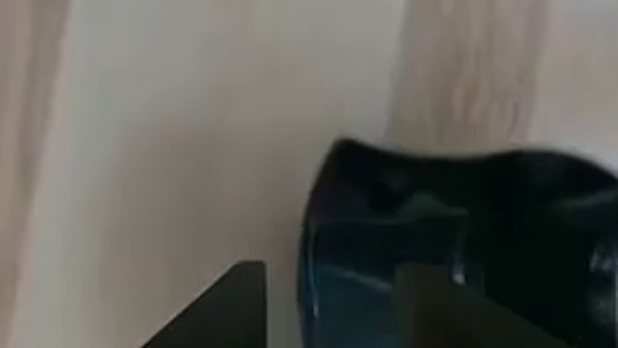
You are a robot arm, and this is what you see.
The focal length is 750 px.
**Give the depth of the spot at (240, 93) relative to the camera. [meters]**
0.189 m

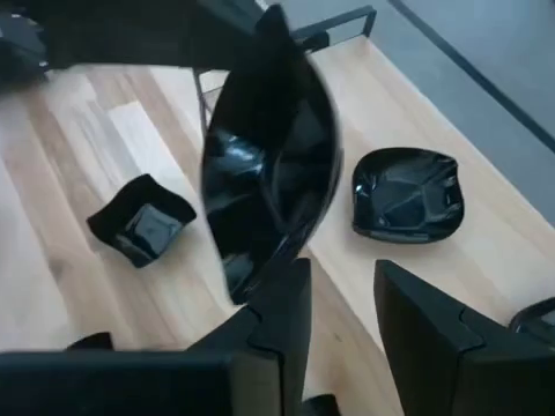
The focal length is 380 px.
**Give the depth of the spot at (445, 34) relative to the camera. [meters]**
1.964 m

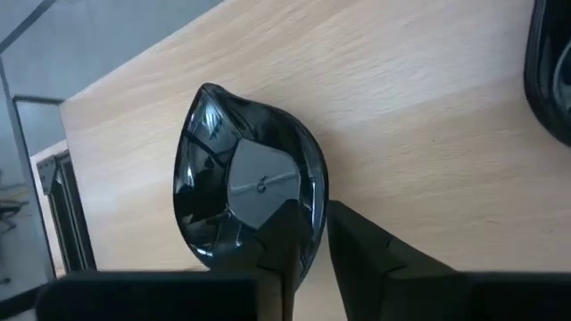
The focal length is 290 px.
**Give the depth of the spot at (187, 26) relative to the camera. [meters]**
0.179 m

